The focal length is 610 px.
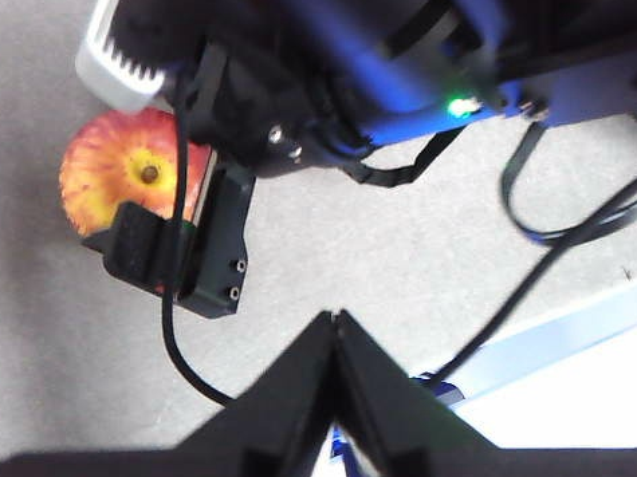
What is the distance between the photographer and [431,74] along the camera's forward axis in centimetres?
17.1

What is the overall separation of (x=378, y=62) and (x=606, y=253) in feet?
1.120

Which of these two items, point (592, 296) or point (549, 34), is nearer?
point (549, 34)

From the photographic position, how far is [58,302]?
32.9 cm

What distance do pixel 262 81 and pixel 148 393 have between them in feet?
0.673

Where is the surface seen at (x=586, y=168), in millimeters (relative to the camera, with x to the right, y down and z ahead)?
(202, -53, 454)

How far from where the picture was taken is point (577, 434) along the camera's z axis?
15.75 inches

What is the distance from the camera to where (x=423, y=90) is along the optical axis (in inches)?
6.97

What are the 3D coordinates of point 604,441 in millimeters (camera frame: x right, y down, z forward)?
(188, 133, 405)

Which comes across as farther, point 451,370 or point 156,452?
point 451,370

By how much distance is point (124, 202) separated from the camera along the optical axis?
22.0 centimetres

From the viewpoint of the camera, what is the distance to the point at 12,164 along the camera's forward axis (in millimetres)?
337

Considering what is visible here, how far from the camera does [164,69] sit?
0.205m

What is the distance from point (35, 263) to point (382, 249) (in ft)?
0.658

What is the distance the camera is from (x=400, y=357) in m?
0.377

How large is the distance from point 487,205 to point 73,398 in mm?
283

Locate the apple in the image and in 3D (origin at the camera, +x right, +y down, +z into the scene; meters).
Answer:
(116, 169), at (-0.095, -0.032, 0.287)

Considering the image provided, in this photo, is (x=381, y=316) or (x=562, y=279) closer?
(x=381, y=316)
